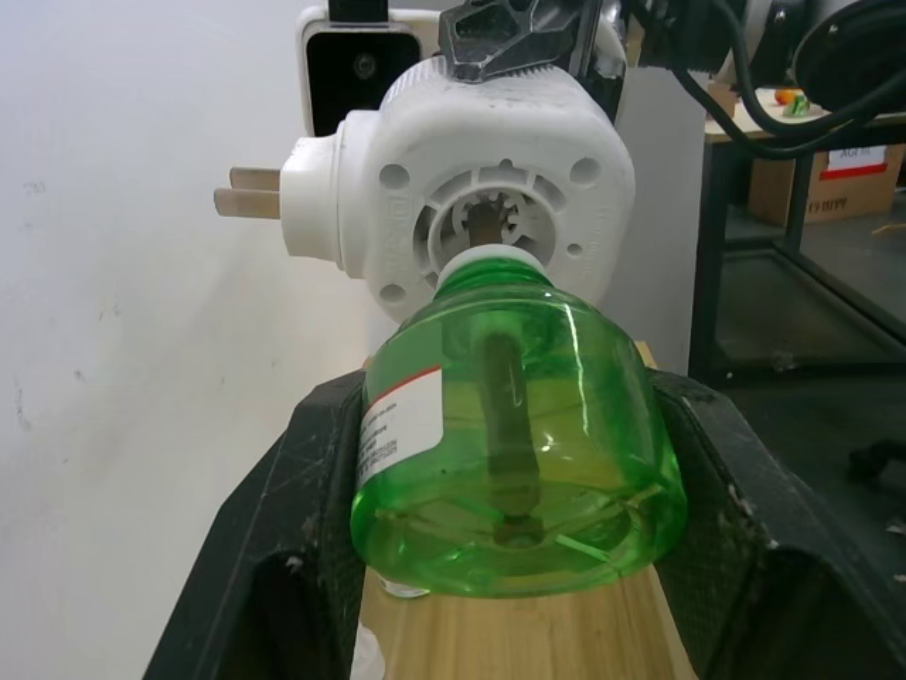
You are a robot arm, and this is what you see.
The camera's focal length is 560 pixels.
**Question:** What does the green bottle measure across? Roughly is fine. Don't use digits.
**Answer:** Four centimetres

